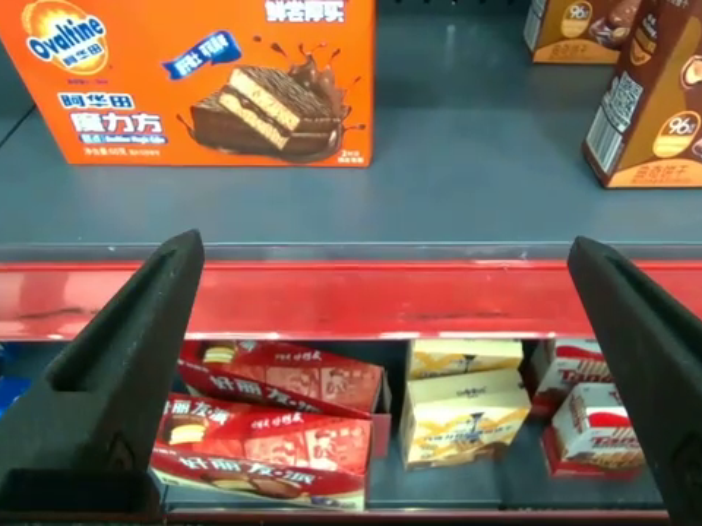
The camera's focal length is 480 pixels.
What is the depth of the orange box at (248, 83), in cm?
26.8
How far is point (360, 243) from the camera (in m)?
0.244
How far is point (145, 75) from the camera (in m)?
0.263
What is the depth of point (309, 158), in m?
0.292
